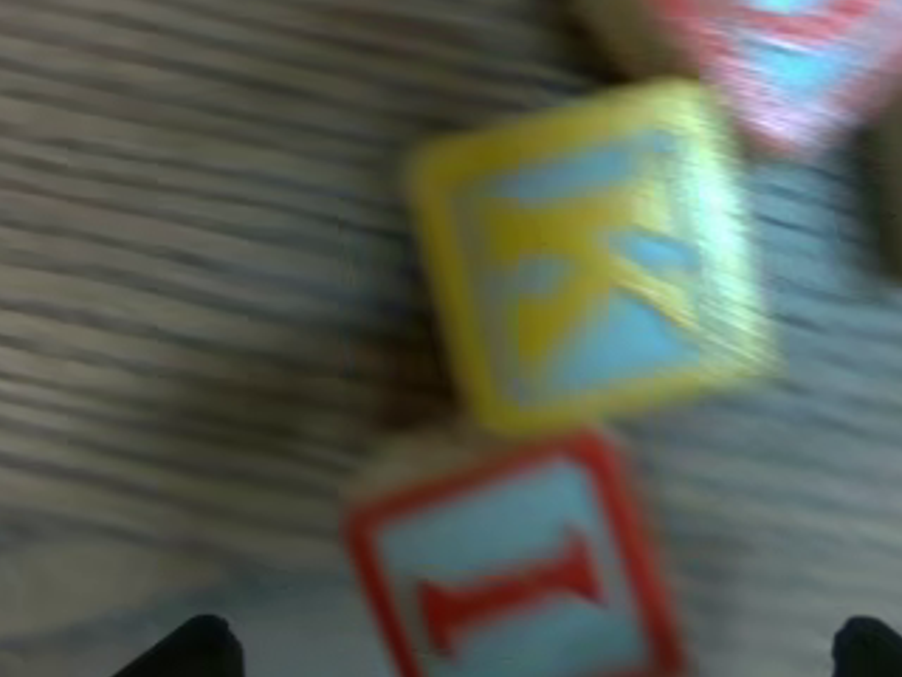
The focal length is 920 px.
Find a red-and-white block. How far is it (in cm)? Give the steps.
Location: (503, 545)
Edge pixels: (382, 631), (651, 545)
Span in the image = sqrt((651 - 382)^2 + (631 - 545)^2) = 282 px
Actual span ≈ 3.0 cm
Distance = focal length * actual span / span in the image = 920 * 3.0 / 282 = 9.8 cm
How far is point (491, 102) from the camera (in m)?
0.12
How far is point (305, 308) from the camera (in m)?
0.12
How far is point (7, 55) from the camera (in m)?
0.12
